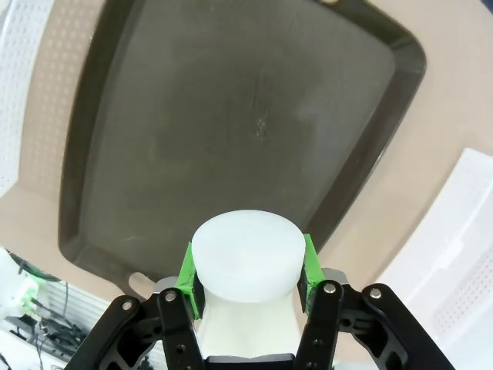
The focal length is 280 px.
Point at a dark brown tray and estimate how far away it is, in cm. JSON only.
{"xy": [216, 107], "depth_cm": 24.8}
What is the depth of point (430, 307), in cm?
39.9
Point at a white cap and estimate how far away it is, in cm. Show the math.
Pixel: (247, 252)
Edges: (192, 256), (303, 256)
Span in the image = 303 − 192 = 111 px
Real span ≈ 4.8 cm
Distance from the camera = focal length × real span / span in the image = 280 × 4.8 / 111 = 12.1 cm
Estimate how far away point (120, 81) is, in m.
0.233
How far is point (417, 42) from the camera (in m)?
0.193
